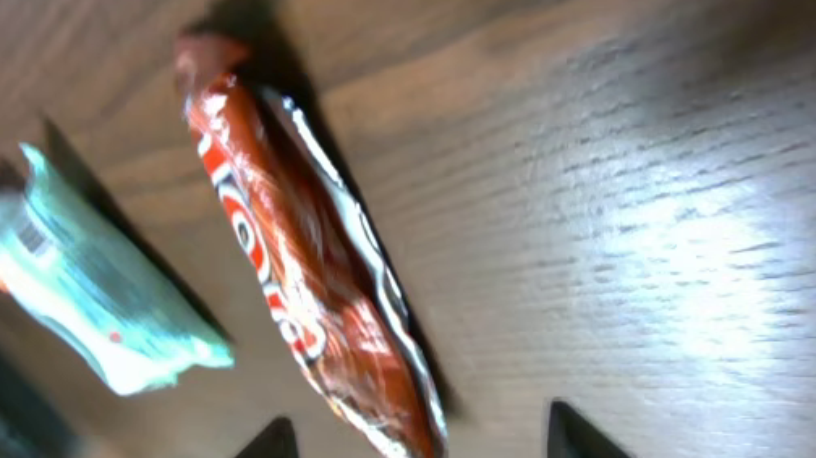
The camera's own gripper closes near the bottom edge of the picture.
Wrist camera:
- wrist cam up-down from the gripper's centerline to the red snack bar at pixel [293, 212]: up by 2.1 centimeters
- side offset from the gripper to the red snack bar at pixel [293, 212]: left by 3.3 centimeters
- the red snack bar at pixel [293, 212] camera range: 15.0 centimeters
